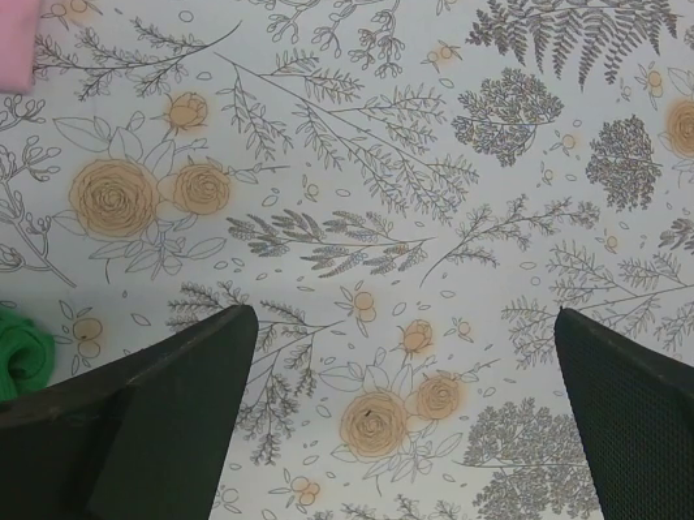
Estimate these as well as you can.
Compared with the jaws, the teal cloth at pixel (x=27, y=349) is off to the left.
Along where the gripper points, the separation between its tips and the teal cloth is 2.4 centimetres.
